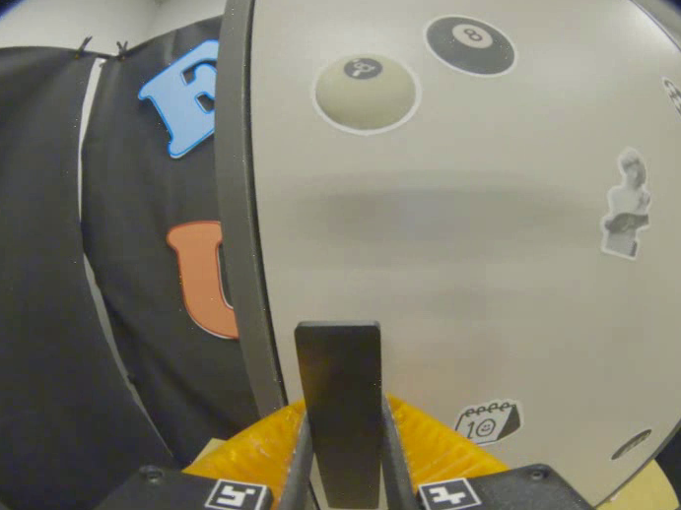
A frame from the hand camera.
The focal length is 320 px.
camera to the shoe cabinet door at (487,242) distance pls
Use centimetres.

About 13.8 centimetres

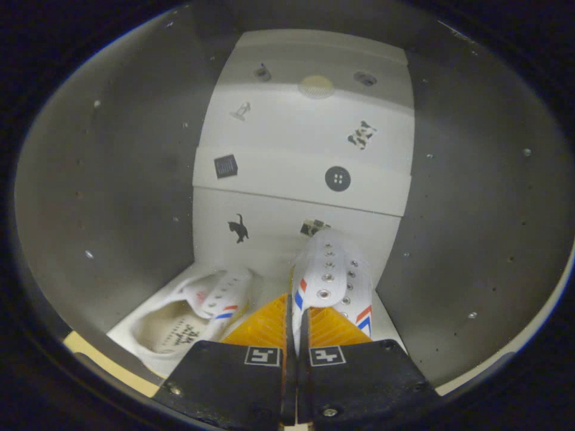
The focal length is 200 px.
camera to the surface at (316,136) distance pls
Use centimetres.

About 26.7 centimetres

